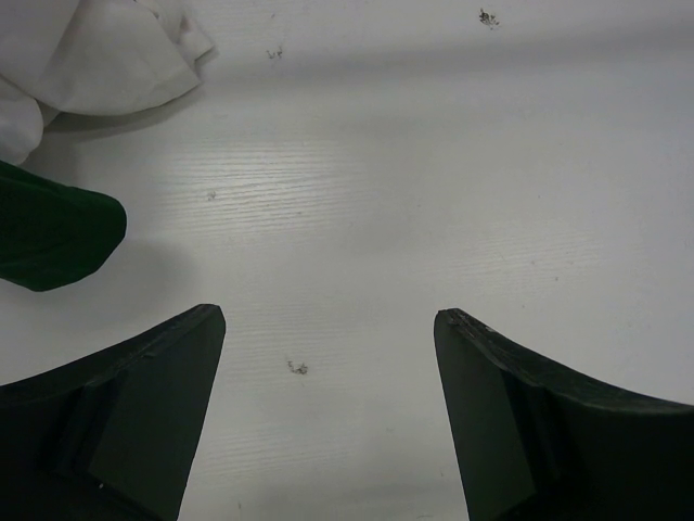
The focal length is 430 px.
- Okay, the point at (112,84) versus the point at (84,450): which one's closer to the camera?
(A) the point at (84,450)
(B) the point at (112,84)
- A
- Calculate the distance from the point at (158,67) to the point at (270,303).
(A) 9.5 centimeters
(B) 2.1 centimeters
(C) 4.5 centimeters
(D) 20.4 centimeters
- D
- Check: the point at (577,340) nearer than 20 centimeters to camera?
(A) No
(B) Yes
- A
- What depth would a depth sensor at the camera report for the point at (158,67)?
(A) 97.9 centimeters
(B) 56.5 centimeters
(C) 169.7 centimeters
(D) 32.6 centimeters
- D
- The point at (270,303) — depth?
(A) 140.8 centimeters
(B) 35.1 centimeters
(C) 70.3 centimeters
(D) 281.9 centimeters
- B
